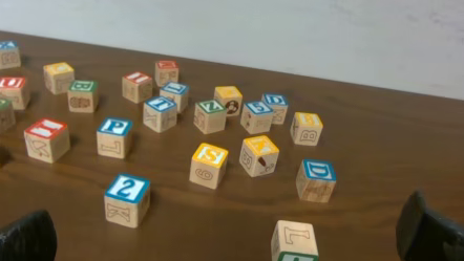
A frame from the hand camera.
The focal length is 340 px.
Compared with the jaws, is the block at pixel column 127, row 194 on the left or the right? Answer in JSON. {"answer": "left"}
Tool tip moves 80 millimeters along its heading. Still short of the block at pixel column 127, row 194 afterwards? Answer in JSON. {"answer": true}
